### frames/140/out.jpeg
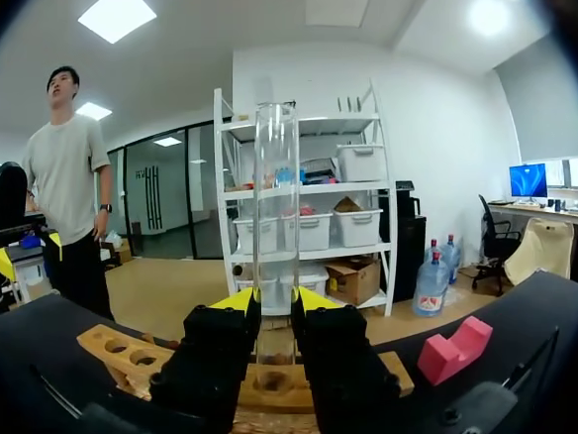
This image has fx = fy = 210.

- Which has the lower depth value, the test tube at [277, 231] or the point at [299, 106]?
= test tube at [277, 231]
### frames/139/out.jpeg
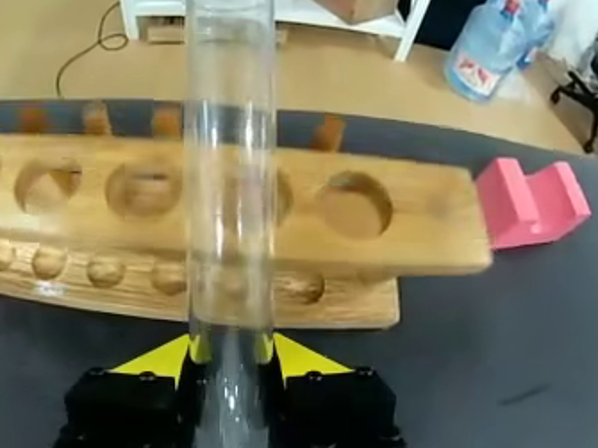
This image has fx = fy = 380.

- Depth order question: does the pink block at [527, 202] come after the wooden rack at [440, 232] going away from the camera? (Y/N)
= Y.
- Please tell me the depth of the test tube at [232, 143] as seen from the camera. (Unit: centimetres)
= 8.9
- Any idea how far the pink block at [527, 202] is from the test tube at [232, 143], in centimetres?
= 17.6
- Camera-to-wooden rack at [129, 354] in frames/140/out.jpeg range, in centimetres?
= 9.0
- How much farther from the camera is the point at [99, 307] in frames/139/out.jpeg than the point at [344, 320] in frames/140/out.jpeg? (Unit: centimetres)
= 7.2
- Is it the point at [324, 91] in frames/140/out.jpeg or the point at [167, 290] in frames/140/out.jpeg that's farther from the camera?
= point at [167, 290] in frames/140/out.jpeg
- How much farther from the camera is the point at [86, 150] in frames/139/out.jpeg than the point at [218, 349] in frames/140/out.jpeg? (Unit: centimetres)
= 3.3
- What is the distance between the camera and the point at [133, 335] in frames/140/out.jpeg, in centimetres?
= 20.7
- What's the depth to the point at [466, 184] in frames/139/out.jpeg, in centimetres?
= 11.7
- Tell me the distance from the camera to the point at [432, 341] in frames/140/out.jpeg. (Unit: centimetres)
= 14.1
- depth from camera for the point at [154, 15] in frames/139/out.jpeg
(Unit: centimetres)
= 131.6
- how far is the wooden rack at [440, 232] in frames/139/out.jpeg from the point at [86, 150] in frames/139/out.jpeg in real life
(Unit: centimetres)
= 10.8
